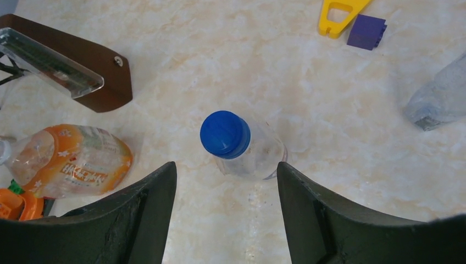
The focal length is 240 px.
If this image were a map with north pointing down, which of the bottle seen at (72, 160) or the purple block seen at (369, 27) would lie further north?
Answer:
the bottle
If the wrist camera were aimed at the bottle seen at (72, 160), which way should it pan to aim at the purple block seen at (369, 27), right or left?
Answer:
right
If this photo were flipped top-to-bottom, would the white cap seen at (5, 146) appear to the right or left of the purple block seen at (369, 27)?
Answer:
left
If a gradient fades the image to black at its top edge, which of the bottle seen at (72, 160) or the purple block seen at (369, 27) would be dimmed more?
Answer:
the purple block
